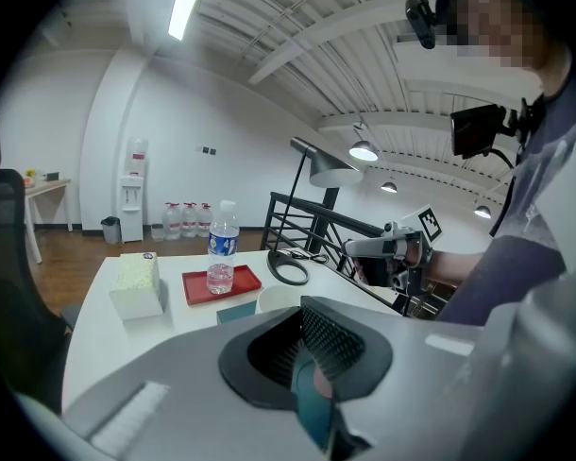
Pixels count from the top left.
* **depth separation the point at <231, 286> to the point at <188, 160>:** 152 centimetres
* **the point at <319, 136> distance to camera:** 317 centimetres
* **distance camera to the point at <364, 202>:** 462 centimetres
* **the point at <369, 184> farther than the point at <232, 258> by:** 418 centimetres
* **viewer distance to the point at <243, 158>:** 237 centimetres
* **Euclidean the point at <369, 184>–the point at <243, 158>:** 429 centimetres
